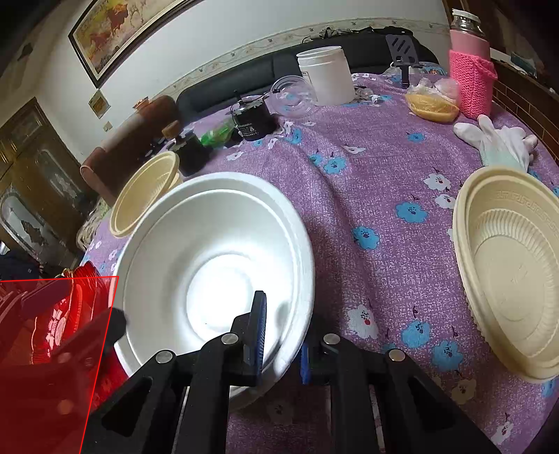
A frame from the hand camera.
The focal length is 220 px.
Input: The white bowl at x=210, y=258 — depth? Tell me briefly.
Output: Depth: 17.3 cm.
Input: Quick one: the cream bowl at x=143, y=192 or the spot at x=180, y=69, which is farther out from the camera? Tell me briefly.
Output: The spot at x=180, y=69, by depth.
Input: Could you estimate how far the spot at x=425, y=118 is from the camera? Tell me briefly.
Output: Roughly 21.2 cm from the viewpoint.
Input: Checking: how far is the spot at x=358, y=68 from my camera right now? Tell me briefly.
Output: About 87.2 cm from the camera.
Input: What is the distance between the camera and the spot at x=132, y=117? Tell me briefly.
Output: Roughly 111.5 cm from the viewpoint.
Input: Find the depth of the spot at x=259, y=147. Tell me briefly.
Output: The spot at x=259, y=147 sits about 29.1 cm away.
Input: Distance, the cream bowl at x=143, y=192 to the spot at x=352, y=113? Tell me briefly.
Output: Around 35.8 cm, point to point.
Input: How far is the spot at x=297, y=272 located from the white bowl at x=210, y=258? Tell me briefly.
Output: Roughly 9.9 cm in a straight line.
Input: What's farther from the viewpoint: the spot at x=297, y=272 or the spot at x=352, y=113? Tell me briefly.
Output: Looks like the spot at x=352, y=113.
